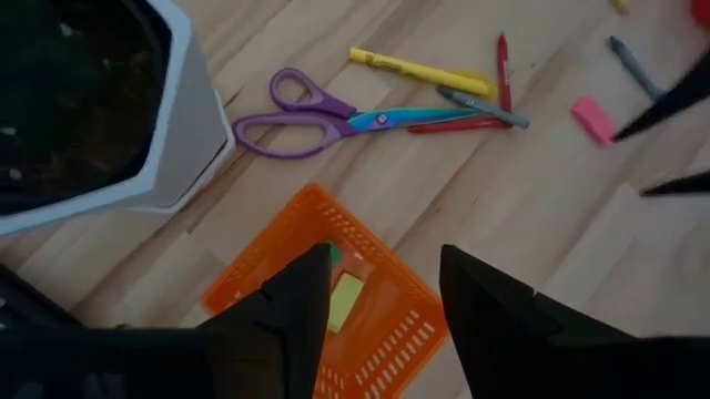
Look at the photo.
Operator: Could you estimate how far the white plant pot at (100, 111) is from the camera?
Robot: 17.0 centimetres
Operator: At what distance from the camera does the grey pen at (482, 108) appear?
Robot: 32.0 centimetres
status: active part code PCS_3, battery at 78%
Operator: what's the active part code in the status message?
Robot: PCS_3
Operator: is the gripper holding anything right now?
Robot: no, the jaws are open and there's nothing between them.
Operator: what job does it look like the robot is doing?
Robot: maybe tidying up stationery
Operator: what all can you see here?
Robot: there's a pair of scissors, some pens or crayons, a small pink block, a basket with a couple of small things in it, and a white angular pot with a dark inside, all on a wooden surface.
